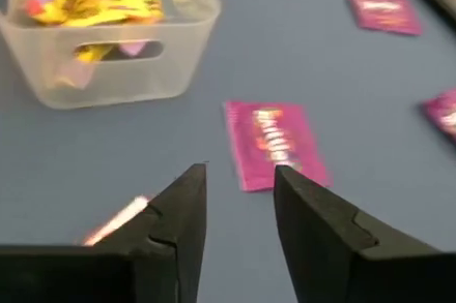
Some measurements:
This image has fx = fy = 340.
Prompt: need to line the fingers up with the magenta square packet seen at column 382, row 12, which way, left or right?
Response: right

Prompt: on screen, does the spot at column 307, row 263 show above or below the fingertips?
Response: below

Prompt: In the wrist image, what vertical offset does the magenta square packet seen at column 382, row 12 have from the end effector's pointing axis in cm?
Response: up: 3.2

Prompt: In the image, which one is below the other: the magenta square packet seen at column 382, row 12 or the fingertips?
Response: the fingertips

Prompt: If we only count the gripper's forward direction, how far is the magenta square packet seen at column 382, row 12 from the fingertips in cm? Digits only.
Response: 35.4

